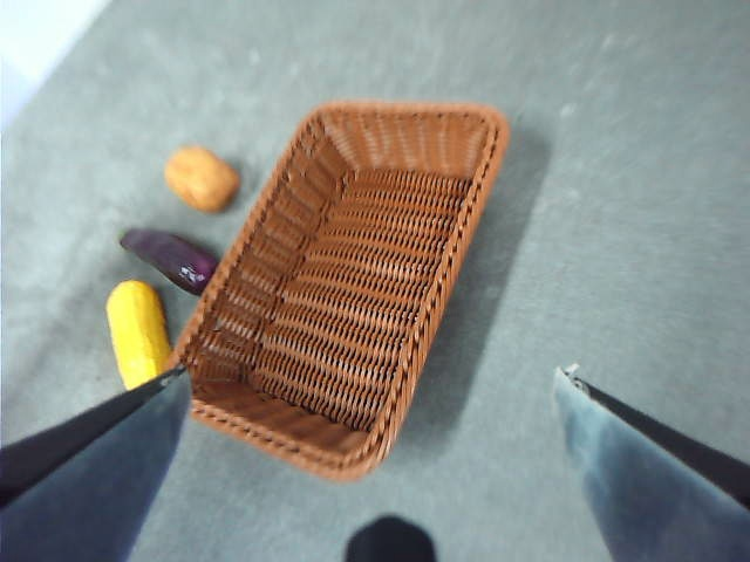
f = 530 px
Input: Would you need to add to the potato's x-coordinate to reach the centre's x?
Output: yes
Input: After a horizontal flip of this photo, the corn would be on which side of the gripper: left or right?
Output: right
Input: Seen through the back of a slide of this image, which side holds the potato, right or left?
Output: right
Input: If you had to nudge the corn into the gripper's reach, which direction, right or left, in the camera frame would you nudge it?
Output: right
